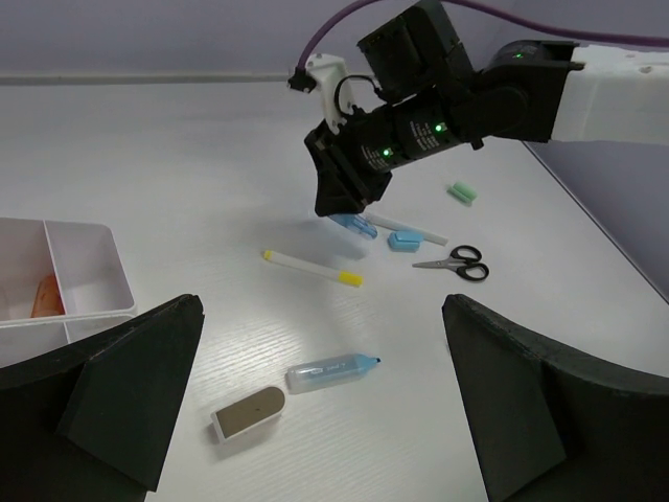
> What lateral offset separates the yellow cap seen at (347, 277) from the gripper's fingertips (millimeters)?
From here, 19 millimetres right.
> What lateral offset separates the white arm segment seen at (614, 99) from the gripper's fingertips (millimeters)?
From here, 199 millimetres right.
> What lateral offset separates the box seen at (77, 251) from the gripper's fingertips (millimeters)?
From here, 231 millimetres left.
> Need depth of the box seen at (77, 251) from the camera. (Unit: millimeters)
Somewhere near 371 millimetres.
> Please estimate how far the white arm segment seen at (614, 99) lies ahead of the gripper tips along its pointing axis. (Unit: millimeters)
Still 180 millimetres.
